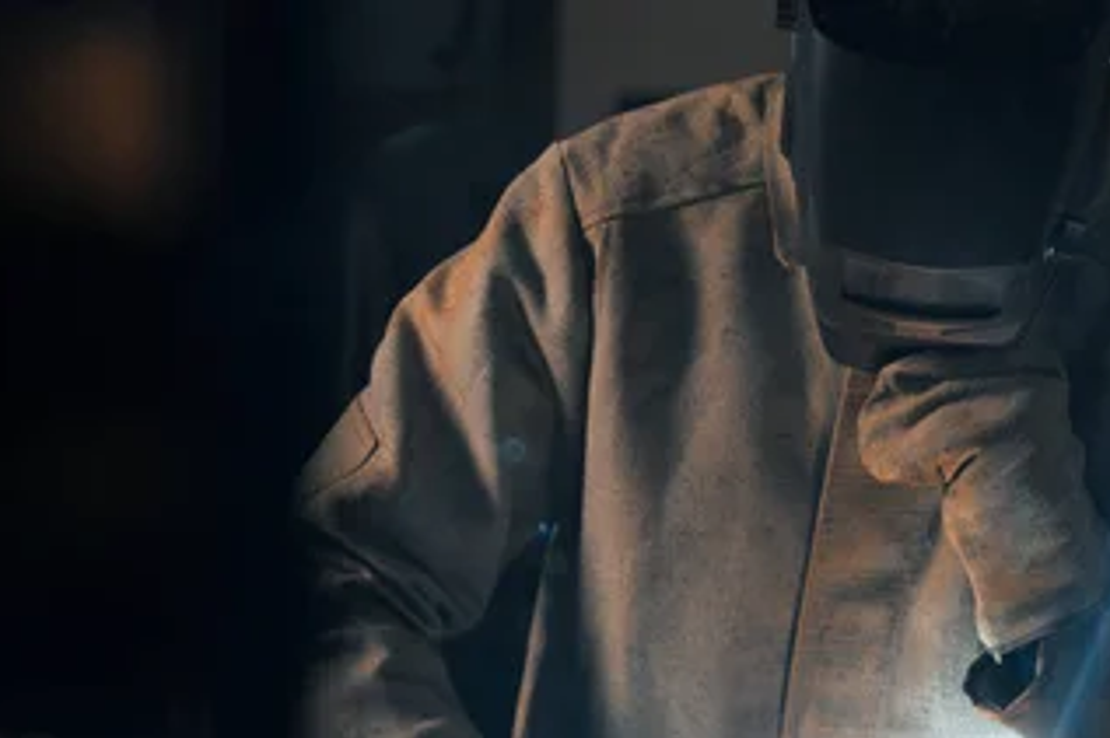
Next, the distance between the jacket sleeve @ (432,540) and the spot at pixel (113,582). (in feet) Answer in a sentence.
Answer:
It's about 3.7ft.
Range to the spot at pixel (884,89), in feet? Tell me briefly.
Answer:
About 7.6ft.
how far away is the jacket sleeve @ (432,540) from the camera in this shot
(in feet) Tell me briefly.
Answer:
Maybe 8.5ft.
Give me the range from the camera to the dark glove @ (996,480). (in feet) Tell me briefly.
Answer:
Approximately 7.9ft.
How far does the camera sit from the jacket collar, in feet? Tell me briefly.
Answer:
About 8.5ft from the camera.
